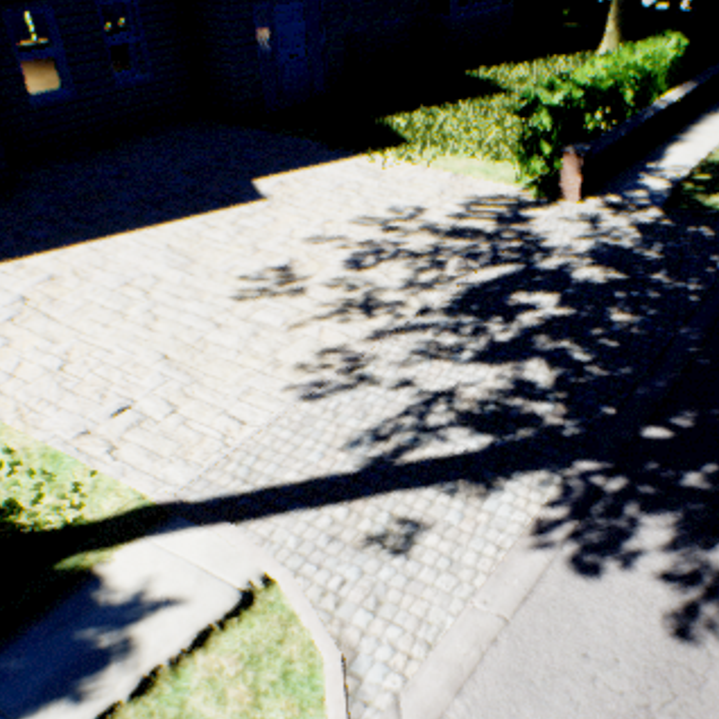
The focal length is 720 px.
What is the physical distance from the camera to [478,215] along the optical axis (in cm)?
1327

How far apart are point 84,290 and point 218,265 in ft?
6.24

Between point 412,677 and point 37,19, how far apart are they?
26785 mm

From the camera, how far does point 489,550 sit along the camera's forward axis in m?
6.30

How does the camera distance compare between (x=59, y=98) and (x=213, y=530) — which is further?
(x=59, y=98)

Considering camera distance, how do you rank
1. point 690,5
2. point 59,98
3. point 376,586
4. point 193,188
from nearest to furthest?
point 376,586, point 193,188, point 59,98, point 690,5

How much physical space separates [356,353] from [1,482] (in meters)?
4.13

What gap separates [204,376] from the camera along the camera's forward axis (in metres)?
9.09

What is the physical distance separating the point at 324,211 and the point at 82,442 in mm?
6939

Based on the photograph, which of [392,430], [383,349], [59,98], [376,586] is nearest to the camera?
[376,586]

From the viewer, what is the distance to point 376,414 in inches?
321

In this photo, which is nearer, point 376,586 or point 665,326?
point 376,586

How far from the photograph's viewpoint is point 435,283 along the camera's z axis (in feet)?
36.1

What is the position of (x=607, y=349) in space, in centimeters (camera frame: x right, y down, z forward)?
(321, -12, 909)

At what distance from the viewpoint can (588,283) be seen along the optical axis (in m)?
10.7

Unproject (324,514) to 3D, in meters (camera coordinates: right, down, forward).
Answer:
(-0.31, 1.48, 6.81)

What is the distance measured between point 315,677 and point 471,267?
24.8 feet

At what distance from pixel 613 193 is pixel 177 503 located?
1053 centimetres

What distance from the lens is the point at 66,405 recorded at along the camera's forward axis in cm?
869

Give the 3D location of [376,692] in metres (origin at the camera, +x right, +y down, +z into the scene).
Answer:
(0.13, 2.50, 5.17)

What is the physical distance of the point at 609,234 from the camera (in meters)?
12.3

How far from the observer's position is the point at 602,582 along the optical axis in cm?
590

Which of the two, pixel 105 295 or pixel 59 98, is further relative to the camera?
pixel 59 98
